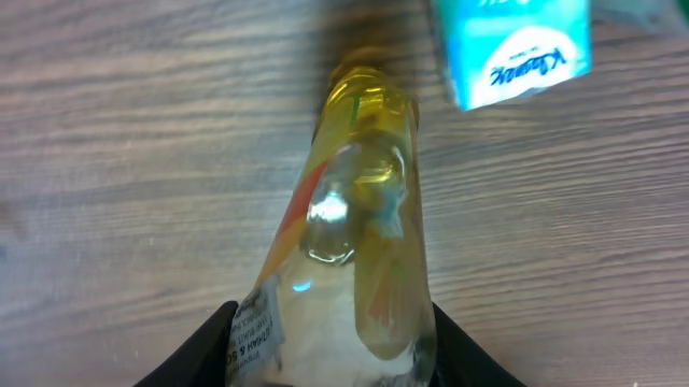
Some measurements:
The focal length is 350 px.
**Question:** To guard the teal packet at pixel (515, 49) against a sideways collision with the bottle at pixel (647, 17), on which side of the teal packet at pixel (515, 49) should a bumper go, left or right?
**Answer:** right

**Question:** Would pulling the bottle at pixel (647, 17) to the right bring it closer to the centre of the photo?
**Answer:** no

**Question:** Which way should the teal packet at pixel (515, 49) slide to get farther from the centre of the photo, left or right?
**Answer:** right

